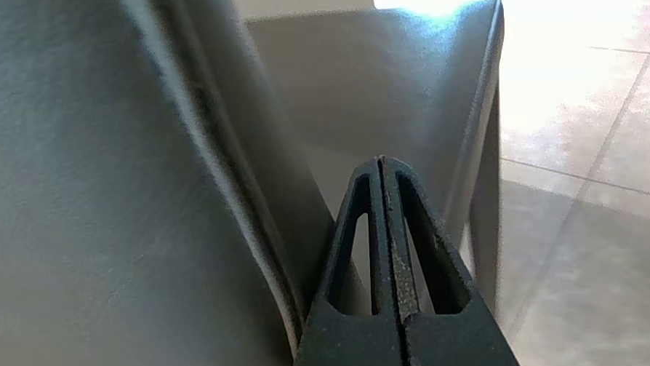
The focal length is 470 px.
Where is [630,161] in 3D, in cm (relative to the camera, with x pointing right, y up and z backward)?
(68.6, 4.9, -101.4)

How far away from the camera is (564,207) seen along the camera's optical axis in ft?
3.130

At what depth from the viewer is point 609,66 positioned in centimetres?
131.1

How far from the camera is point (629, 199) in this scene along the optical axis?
934 millimetres

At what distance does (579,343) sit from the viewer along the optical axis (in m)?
0.736

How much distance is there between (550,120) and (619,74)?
11.52 inches

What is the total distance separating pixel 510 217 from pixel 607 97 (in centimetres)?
52.3

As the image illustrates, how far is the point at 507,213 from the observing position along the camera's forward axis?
3.189 feet

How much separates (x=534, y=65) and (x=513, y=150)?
1.399ft

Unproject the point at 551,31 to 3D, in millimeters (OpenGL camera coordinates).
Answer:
(761, 508, -1535)

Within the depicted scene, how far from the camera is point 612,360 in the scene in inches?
27.70

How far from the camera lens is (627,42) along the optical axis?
1383 millimetres

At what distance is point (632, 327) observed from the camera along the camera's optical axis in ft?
2.414

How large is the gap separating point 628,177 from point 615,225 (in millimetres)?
155

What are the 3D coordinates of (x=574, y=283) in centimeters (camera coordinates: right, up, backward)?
(45.3, -18.2, -81.9)

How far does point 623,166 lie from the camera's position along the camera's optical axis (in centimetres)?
100.7

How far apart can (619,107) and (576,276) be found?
58.1 cm

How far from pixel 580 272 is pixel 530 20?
1.117 metres
